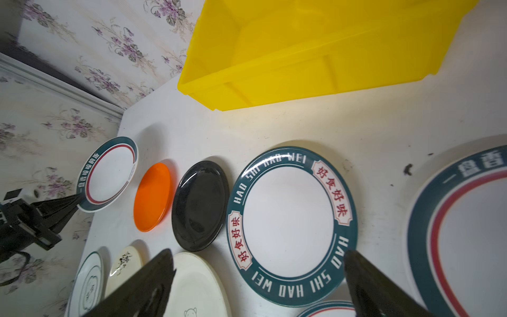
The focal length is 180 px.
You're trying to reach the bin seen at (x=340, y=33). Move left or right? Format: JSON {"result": "right"}
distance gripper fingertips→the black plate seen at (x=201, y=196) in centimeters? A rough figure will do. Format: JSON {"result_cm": 27}
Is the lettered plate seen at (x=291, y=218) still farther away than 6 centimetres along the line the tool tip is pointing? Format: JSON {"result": true}
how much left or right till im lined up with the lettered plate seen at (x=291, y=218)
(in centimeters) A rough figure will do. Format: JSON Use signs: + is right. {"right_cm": 5}
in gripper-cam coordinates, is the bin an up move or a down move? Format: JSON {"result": "up"}
